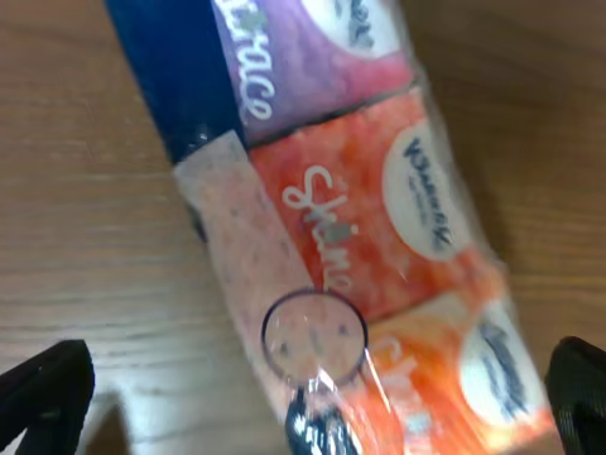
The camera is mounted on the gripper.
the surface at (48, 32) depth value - 15 cm.
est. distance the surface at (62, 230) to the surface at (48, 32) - 7 cm.
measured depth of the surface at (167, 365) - 16 cm.
